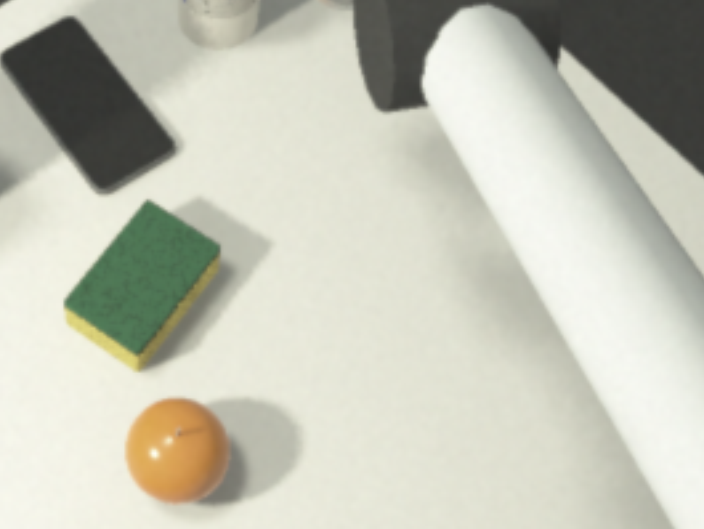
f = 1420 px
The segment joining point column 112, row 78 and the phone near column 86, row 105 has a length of 2.9 cm.
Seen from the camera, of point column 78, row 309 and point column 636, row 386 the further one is point column 78, row 309.
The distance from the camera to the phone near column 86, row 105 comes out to 99.8 cm.
